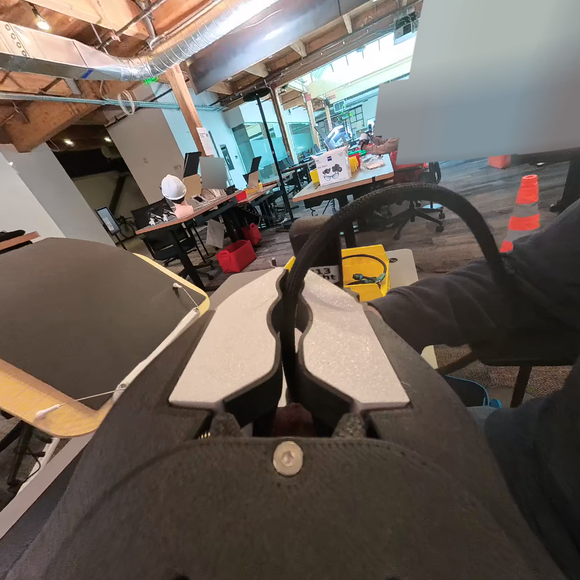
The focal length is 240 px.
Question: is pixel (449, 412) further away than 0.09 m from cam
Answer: Nope

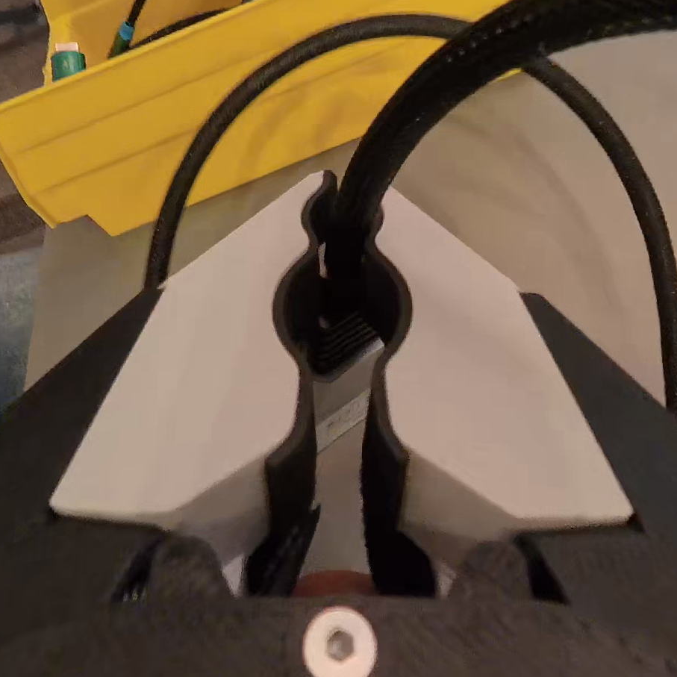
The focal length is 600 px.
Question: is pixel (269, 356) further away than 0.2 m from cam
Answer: Nope

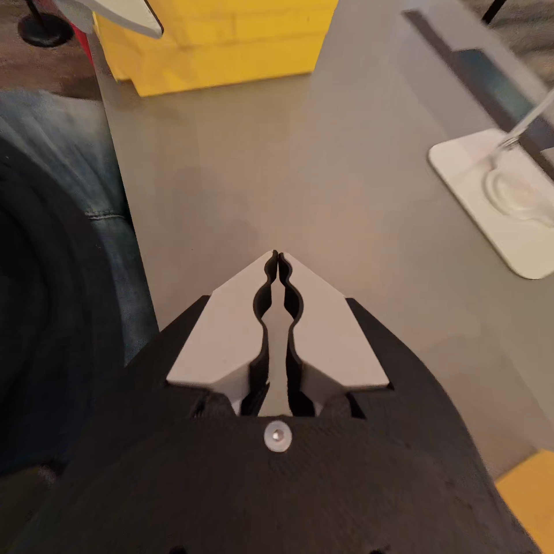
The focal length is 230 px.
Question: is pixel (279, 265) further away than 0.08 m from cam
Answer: Yep

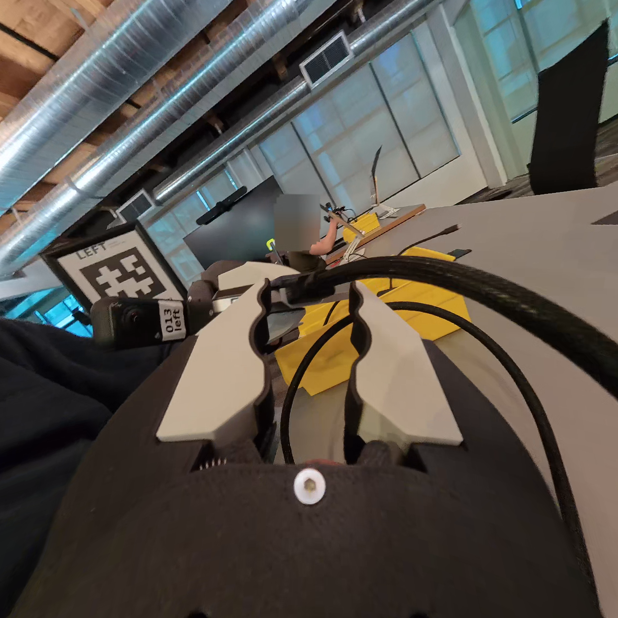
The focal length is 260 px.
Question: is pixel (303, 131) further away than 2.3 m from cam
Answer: Yep

